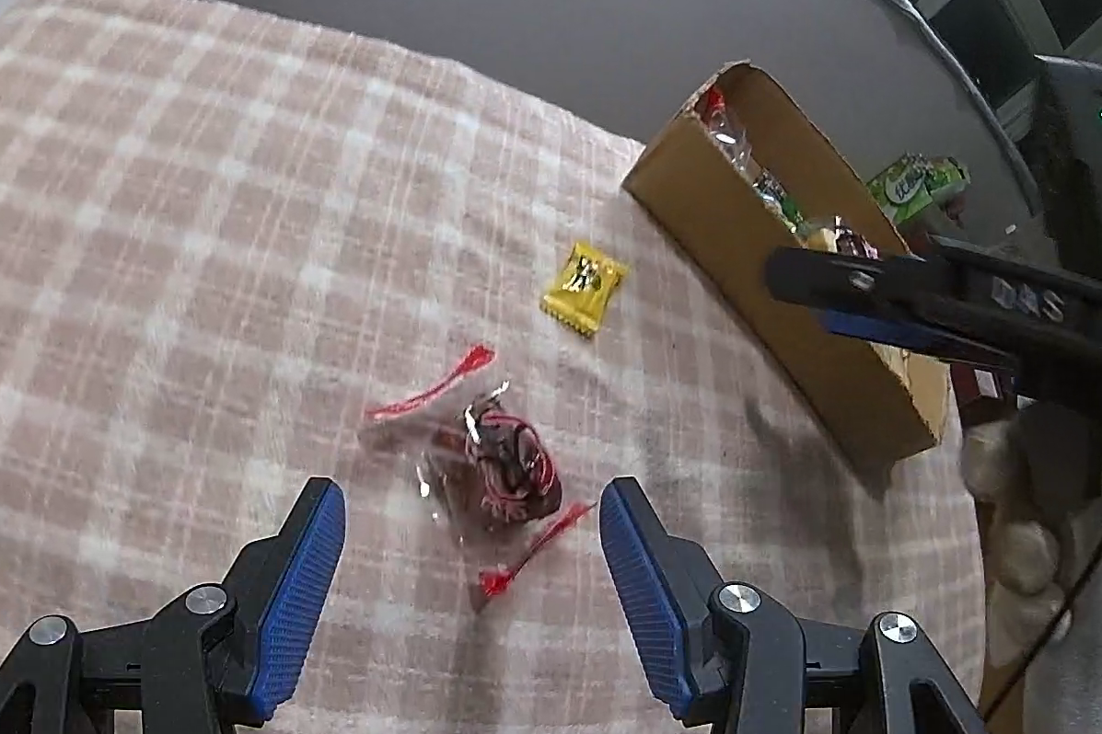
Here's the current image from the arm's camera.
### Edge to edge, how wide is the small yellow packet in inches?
1.1 inches

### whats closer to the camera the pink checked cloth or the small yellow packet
The pink checked cloth

